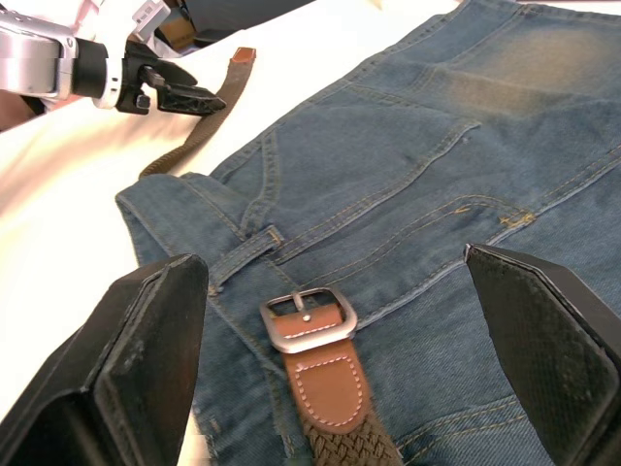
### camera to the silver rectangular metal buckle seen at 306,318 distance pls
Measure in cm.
19.9 cm

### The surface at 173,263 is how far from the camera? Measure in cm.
8.1 cm

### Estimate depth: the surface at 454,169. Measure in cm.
26.5 cm

